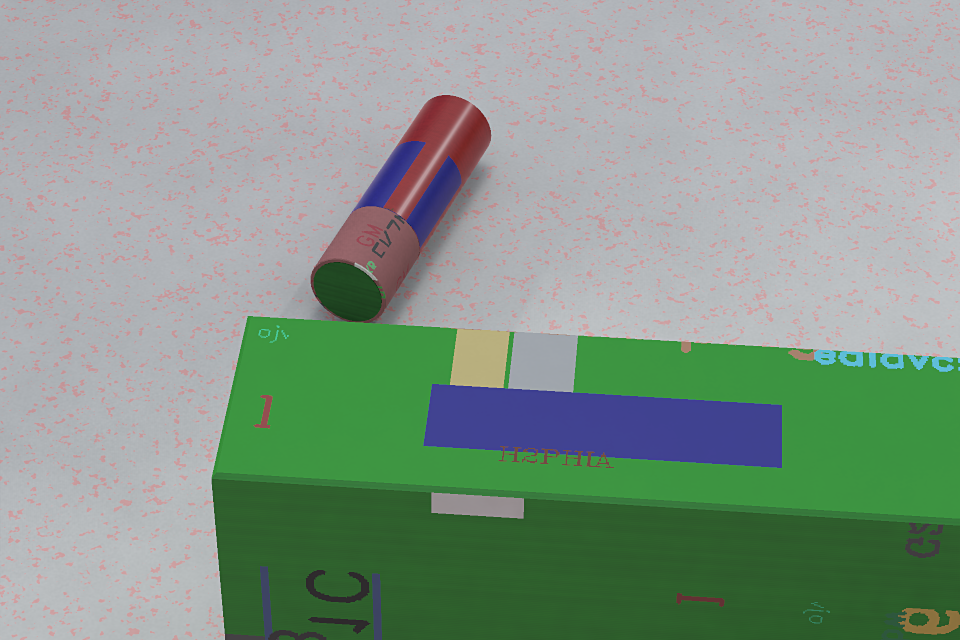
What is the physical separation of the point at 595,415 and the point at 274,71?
24.1cm

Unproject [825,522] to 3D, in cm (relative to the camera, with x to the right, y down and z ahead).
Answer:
(5.7, 3.3, 44.7)

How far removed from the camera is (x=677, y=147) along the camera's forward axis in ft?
2.158

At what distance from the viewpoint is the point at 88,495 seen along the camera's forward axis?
569 mm

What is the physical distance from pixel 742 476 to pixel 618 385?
0.097ft

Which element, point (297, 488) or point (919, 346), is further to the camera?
point (919, 346)

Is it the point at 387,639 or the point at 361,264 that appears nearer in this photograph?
the point at 387,639

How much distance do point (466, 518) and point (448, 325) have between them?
15.9 cm

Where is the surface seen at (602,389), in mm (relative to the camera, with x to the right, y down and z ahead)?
(21, 12, 468)

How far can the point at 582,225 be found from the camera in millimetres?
635

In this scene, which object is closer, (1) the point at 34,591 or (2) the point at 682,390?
(2) the point at 682,390

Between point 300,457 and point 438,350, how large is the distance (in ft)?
0.115

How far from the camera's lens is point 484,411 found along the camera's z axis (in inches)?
18.26

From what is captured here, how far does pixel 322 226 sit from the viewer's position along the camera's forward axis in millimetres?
635

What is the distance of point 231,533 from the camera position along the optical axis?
461 mm

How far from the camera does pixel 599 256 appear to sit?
0.627 m

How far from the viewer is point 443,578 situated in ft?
1.522
